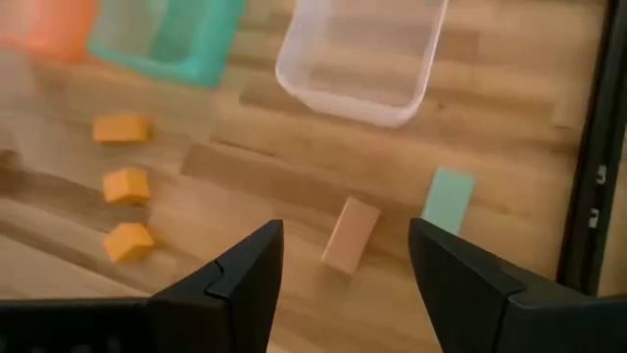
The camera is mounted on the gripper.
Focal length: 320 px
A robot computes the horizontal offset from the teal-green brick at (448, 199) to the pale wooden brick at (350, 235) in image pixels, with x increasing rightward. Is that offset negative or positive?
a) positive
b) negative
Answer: b) negative
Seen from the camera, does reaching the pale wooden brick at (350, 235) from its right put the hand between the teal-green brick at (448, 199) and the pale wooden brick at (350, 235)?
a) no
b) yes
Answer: b) yes
